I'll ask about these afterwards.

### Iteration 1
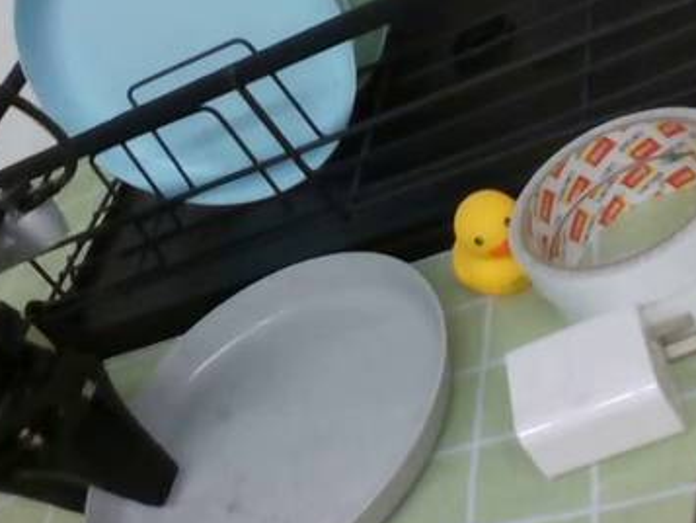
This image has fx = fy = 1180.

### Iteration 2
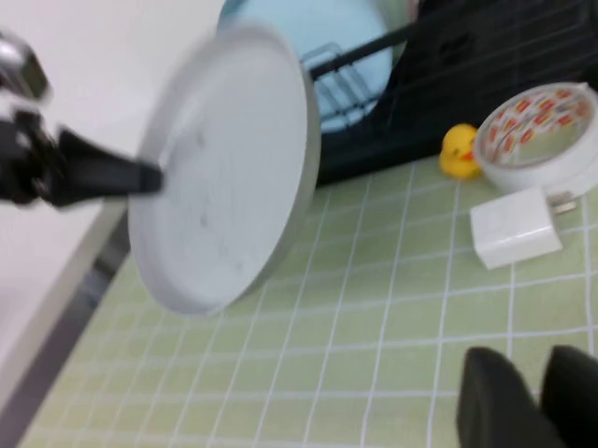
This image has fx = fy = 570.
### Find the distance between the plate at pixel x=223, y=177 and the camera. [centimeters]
37.8 centimeters

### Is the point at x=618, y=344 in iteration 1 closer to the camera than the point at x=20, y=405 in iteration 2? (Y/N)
Y

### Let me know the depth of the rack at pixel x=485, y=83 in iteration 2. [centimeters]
48.6 centimeters

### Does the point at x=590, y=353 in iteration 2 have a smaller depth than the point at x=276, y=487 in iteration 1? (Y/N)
Y

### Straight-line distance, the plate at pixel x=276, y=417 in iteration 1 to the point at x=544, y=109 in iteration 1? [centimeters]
17.8 centimeters

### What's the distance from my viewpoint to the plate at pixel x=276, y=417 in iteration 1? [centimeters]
51.2 centimeters

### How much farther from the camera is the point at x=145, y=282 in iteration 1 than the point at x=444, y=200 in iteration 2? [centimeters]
17.1 centimeters

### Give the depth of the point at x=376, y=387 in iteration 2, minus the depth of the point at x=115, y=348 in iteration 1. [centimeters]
-24.0 centimeters

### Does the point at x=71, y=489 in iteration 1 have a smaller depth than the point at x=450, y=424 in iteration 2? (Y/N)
N

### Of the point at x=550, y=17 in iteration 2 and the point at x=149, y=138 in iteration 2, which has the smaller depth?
the point at x=149, y=138 in iteration 2

